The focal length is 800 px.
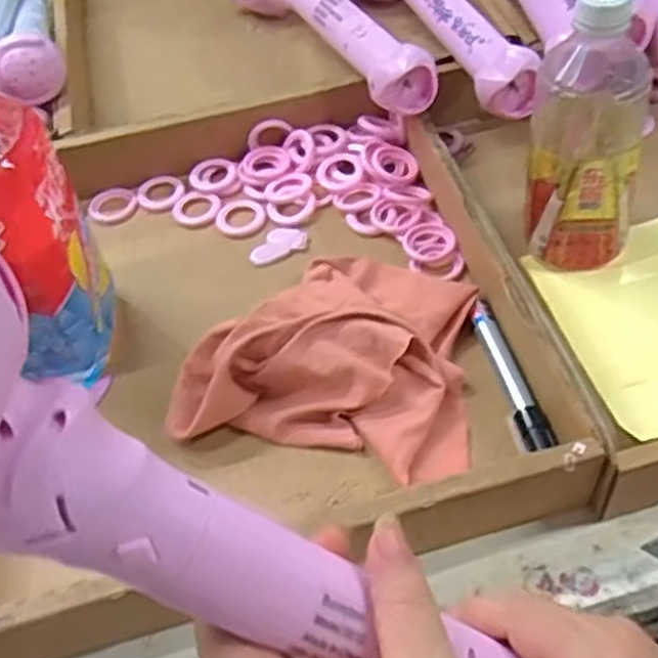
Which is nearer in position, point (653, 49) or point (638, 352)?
point (638, 352)

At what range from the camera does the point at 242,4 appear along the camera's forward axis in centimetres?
76.8

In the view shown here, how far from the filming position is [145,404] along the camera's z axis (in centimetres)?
50.5

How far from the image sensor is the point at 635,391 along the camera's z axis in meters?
0.48

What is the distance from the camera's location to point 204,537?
0.25 m

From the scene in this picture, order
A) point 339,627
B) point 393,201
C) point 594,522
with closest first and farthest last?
point 339,627 → point 594,522 → point 393,201

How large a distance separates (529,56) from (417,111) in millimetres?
88

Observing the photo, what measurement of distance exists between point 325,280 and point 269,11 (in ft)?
1.18

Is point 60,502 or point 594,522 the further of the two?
point 594,522

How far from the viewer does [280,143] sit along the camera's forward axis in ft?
2.11

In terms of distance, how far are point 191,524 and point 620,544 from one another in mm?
271

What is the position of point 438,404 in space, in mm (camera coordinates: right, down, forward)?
(64, 44, 466)

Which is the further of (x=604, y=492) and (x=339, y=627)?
(x=604, y=492)

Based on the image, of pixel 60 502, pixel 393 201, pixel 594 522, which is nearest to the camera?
pixel 60 502

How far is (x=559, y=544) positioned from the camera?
1.401 ft

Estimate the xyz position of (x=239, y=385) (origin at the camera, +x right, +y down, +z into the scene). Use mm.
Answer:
(-54, 34, 487)

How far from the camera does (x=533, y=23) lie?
64.1 cm

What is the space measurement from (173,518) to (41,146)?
27.8 centimetres

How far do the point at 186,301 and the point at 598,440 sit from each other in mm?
297

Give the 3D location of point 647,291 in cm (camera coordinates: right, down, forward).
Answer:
(21.1, -2.5, 51.8)

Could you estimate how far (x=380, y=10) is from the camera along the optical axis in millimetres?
765

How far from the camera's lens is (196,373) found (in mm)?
491

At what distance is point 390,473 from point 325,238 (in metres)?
0.20
